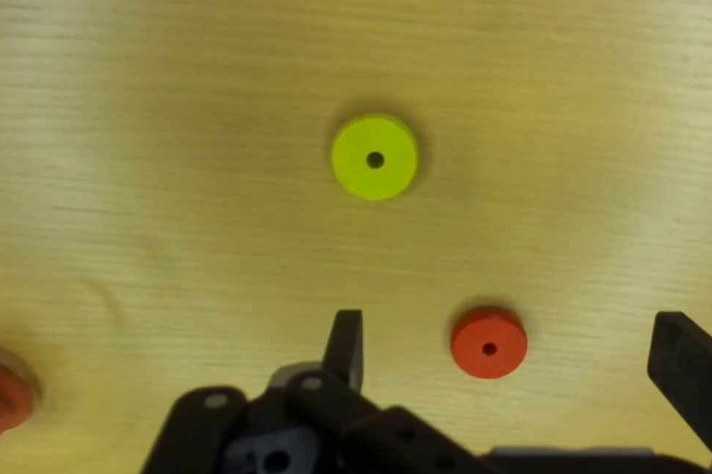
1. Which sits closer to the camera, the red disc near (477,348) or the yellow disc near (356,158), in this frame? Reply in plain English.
Comparing the red disc near (477,348) and the yellow disc near (356,158), the smaller distance from the camera belongs to the yellow disc.
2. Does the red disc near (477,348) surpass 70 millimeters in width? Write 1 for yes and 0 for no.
0
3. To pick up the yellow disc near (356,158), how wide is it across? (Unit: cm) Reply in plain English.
The real-world width of the yellow disc near (356,158) is close to 3.7 centimeters.
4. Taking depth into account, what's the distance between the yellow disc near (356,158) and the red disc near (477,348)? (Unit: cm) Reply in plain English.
Straight-line distance, the yellow disc near (356,158) to the red disc near (477,348): 10.9 centimeters.
